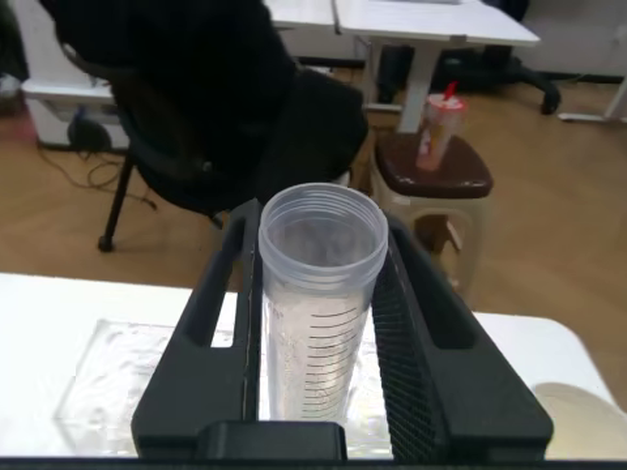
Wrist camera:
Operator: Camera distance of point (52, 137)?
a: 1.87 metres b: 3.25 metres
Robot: a
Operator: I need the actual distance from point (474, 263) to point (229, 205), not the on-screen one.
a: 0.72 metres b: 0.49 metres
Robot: a
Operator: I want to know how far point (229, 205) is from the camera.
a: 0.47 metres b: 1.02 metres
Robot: b
